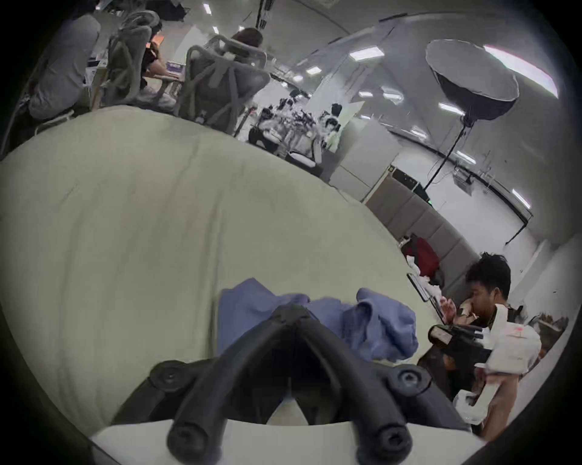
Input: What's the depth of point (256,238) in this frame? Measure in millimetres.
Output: 309mm
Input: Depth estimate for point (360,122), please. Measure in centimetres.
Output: 283.1cm
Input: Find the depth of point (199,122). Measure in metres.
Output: 0.803m
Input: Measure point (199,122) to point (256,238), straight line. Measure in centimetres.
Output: 97.3cm
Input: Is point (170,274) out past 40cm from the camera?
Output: No
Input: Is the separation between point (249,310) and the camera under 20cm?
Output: Yes
